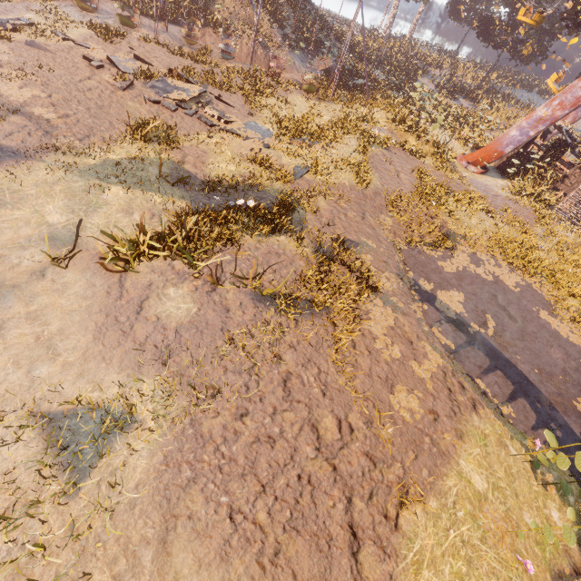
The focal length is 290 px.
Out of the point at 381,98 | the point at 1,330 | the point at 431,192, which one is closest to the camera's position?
the point at 1,330

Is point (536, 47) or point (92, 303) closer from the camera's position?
point (92, 303)

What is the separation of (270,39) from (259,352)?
92.5 ft

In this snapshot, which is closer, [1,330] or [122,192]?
[1,330]

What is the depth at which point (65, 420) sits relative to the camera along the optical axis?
4613 mm

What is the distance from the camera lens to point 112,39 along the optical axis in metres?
15.8

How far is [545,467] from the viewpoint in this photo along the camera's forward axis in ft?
23.3

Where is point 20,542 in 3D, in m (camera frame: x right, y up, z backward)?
(-3.44, -3.21, -3.70)

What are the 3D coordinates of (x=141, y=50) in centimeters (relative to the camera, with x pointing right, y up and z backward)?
(-843, 1356, -1641)

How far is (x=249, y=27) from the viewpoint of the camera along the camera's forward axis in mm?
23922

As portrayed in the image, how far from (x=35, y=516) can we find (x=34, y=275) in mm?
4356

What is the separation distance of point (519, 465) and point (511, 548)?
2.07m

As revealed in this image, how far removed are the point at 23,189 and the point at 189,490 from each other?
8097 mm

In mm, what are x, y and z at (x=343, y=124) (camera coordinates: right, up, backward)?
(3088, 9633, -16891)

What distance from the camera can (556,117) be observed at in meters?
17.1

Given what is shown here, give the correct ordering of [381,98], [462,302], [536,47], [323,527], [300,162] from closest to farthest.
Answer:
[323,527]
[462,302]
[300,162]
[381,98]
[536,47]

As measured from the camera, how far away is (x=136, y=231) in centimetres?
686

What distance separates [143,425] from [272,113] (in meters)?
16.0

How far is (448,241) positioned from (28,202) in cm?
1478

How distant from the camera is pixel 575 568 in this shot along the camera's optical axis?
582cm

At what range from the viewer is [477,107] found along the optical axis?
3397 centimetres

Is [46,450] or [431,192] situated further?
[431,192]

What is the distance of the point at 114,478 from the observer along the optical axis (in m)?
4.37
